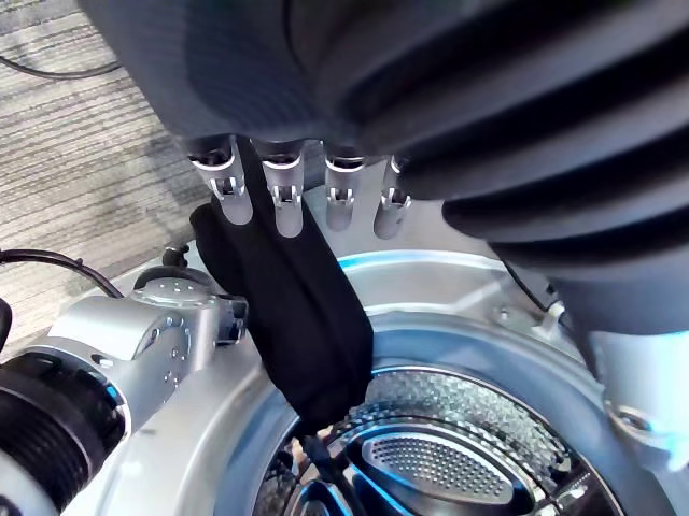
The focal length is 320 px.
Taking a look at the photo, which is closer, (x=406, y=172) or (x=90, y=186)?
(x=406, y=172)

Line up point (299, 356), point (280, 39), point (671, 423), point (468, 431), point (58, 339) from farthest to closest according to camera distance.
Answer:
1. point (468, 431)
2. point (299, 356)
3. point (58, 339)
4. point (671, 423)
5. point (280, 39)

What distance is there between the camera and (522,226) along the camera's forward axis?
0.057 m

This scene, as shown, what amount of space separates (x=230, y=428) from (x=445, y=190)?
0.279 metres

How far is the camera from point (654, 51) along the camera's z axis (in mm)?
35

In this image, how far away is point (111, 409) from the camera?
164mm

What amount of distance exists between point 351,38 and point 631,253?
5.3 centimetres

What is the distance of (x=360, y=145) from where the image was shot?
0.073 m

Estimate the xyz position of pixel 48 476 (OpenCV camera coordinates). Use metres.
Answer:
(-0.124, 0.085, 0.132)

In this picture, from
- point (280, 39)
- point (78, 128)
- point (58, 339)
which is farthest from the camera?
point (78, 128)

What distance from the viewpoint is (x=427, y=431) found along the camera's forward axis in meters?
0.666

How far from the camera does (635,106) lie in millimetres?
38

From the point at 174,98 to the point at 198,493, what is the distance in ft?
0.884

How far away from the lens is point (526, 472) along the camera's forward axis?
2.056 feet

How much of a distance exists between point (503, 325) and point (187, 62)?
0.922 feet

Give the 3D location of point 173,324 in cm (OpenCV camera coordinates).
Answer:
(-11.3, 3.5, 20.6)

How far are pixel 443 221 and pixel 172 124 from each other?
0.293 meters

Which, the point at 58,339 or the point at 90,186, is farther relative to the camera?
the point at 90,186

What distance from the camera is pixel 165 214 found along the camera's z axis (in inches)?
18.96

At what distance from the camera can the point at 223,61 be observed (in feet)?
0.202

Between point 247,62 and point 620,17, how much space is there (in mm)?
57

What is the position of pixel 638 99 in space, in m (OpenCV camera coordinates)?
(0.033, -0.020, 0.037)

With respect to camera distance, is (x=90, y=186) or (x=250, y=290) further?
(x=90, y=186)
